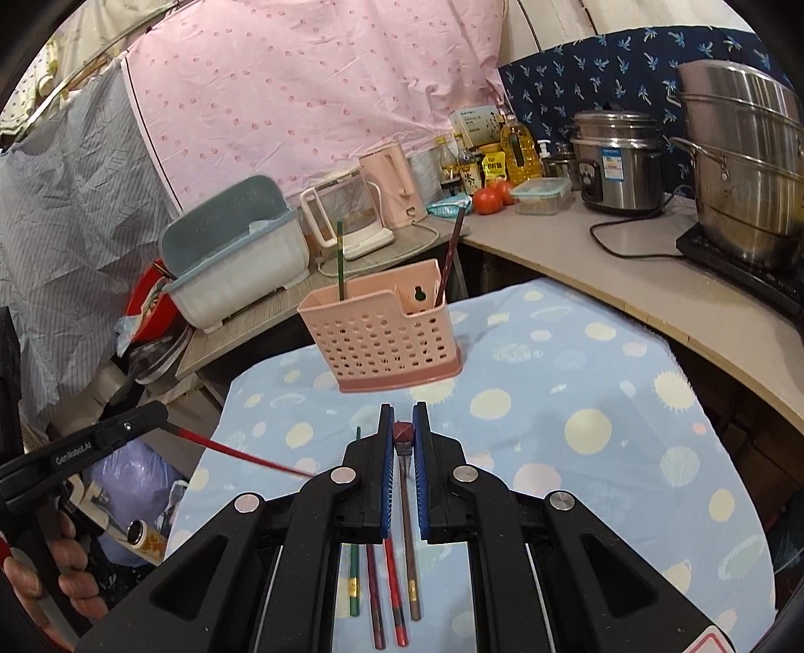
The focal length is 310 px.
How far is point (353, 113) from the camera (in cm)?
81.5
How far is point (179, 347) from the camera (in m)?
0.727
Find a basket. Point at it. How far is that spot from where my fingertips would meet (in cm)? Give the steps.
Where the fingertips would meet: at (407, 423), depth ≈ 12.9 cm
Basket: at (389, 336), depth ≈ 39.1 cm
Ahead = object depth - fingertip depth = 39.1 - 12.9 = 26.2 cm
Right of the fingertips ≈ -2.0 cm
Down from the fingertips ≈ -3.8 cm
Straight-line distance = √(ahead² + right² + down²) = √(26.2² + (-2.0)² + (-3.8)²) = 26.5 cm
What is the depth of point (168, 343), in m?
0.717
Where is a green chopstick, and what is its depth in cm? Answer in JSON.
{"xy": [356, 572], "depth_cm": 23.0}
